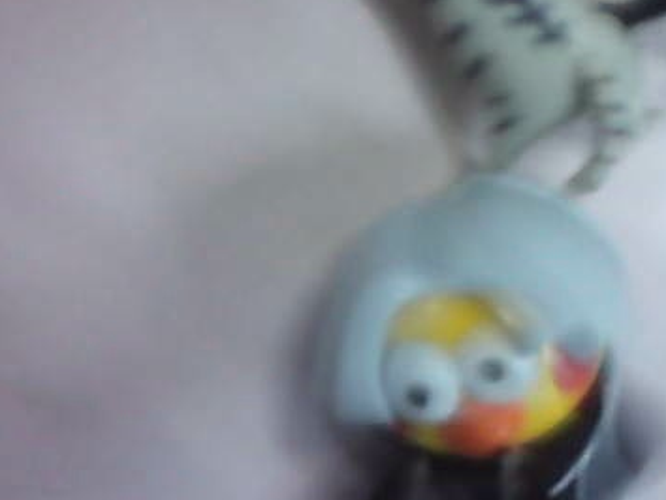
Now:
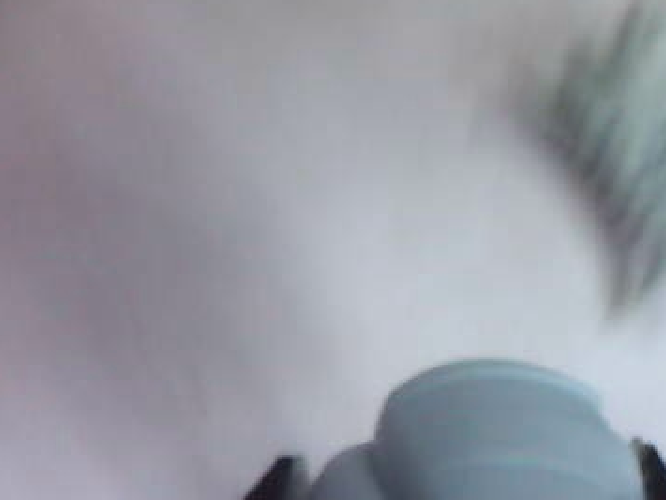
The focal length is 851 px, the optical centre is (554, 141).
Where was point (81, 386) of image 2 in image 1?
out of view
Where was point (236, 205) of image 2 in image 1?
out of view
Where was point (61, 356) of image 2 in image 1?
out of view
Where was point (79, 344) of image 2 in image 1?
out of view
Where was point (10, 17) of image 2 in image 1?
out of view
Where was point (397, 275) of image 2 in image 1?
[217, 105]
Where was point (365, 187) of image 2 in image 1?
out of view
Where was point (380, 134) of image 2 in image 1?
out of view
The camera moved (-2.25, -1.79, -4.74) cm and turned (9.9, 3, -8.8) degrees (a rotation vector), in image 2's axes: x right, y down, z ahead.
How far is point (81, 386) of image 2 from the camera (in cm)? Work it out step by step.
In image 1: out of view, so can't triangulate
Depth ~ 14.5 cm
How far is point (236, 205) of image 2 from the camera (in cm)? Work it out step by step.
In image 1: out of view, so can't triangulate
Depth ~ 15.1 cm
